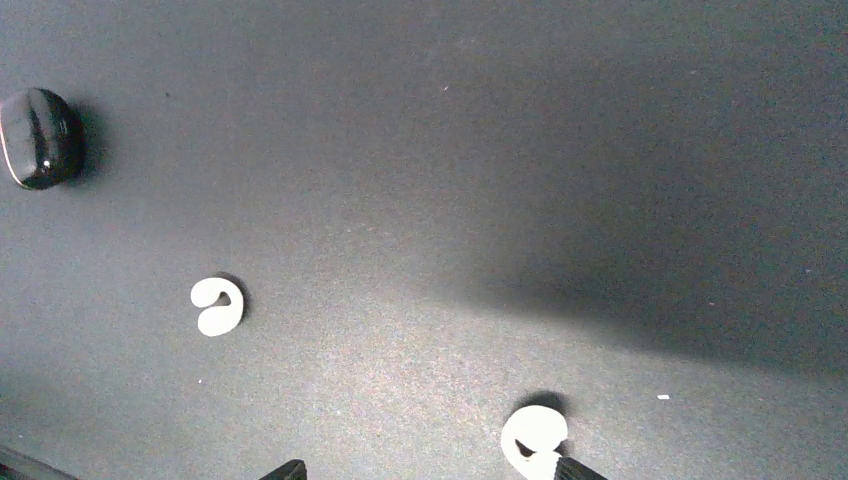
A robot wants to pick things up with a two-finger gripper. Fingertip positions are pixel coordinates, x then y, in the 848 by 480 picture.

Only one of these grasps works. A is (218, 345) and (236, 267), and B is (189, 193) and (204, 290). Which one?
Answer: A

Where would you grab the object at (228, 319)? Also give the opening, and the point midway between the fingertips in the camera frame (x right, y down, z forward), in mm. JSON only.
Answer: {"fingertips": [[216, 255], [228, 355]], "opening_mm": 49, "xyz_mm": [-95, 31, 208]}

